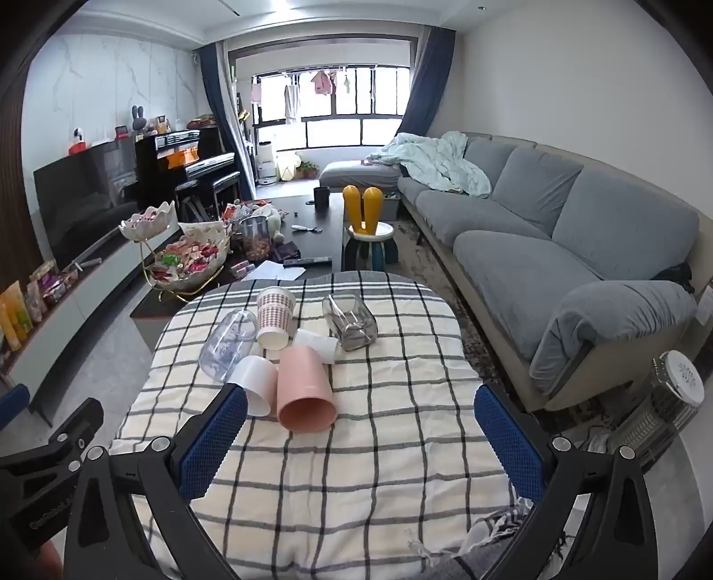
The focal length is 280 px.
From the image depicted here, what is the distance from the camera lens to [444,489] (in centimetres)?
25.8

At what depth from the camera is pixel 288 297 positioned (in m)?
0.47

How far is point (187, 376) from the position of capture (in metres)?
0.39

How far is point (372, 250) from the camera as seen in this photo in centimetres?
154.3

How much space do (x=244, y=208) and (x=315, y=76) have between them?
3256 millimetres

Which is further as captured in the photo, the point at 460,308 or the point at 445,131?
the point at 445,131

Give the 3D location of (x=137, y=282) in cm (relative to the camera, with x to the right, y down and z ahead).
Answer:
(-172.4, -19.1, 160.5)

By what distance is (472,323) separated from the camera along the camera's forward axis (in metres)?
1.24

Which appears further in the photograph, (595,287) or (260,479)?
(595,287)

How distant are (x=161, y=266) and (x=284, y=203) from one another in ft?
3.25

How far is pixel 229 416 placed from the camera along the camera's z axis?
3.42 inches

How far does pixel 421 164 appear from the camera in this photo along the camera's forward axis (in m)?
2.06

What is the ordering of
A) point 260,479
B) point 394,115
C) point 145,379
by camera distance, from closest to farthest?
point 260,479 → point 145,379 → point 394,115

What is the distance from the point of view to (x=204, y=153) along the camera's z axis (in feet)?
8.54

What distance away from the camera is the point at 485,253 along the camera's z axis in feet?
3.13

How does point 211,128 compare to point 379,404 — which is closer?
point 379,404

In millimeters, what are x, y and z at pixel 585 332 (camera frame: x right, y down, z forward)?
(455, 51, 417)

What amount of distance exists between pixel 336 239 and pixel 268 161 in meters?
4.08

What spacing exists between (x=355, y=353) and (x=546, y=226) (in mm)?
1419

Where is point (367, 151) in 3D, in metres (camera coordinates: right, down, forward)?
(0.126, -2.705, 4.262)

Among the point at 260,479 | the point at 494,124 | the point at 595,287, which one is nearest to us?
the point at 260,479

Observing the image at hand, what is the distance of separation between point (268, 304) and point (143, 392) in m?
0.28

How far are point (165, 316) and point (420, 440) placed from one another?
2.454 ft
